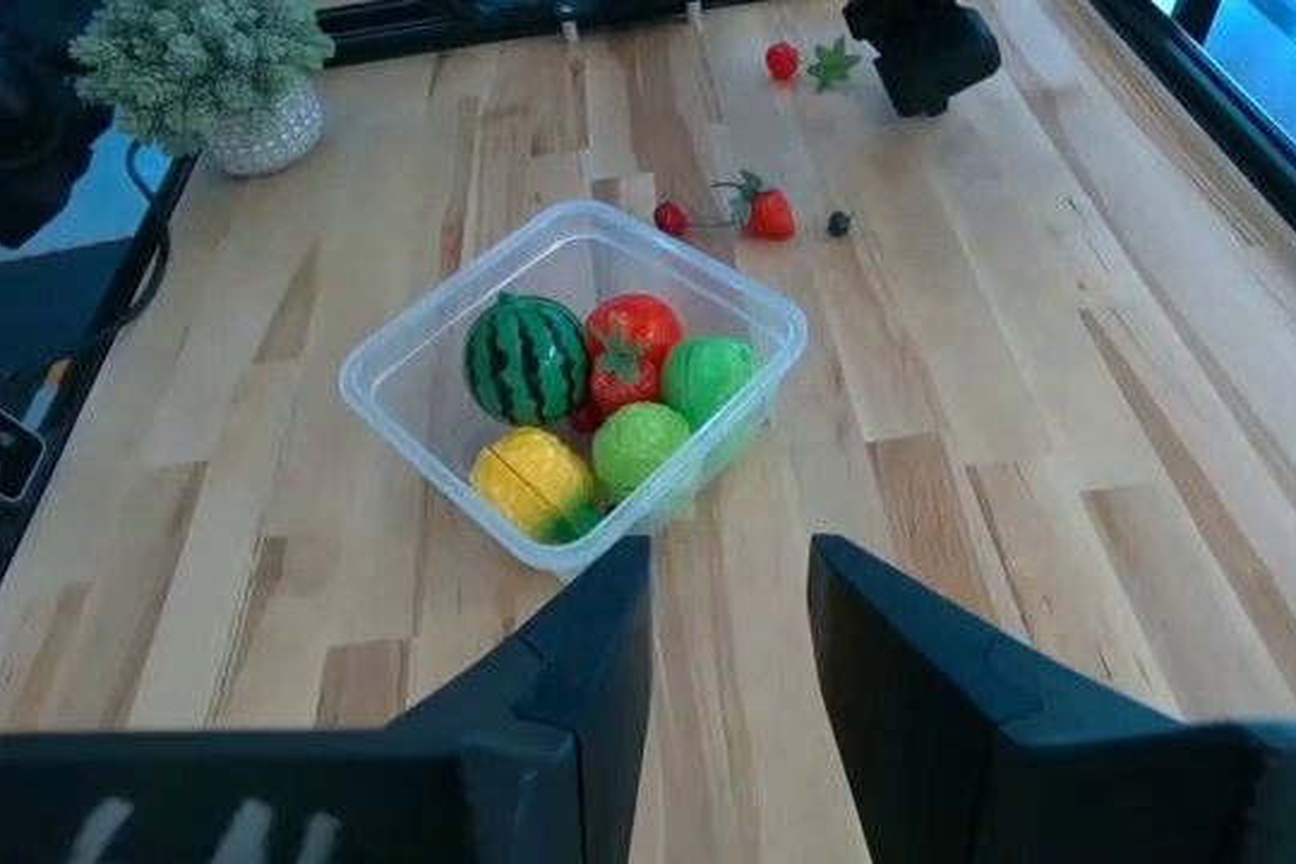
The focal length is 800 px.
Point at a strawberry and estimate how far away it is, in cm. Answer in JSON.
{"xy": [771, 219], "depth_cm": 49.8}
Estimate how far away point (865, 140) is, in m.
0.560
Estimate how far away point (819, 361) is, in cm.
43.8
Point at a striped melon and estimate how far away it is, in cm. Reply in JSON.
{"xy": [526, 358], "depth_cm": 37.1}
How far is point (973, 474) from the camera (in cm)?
38.4
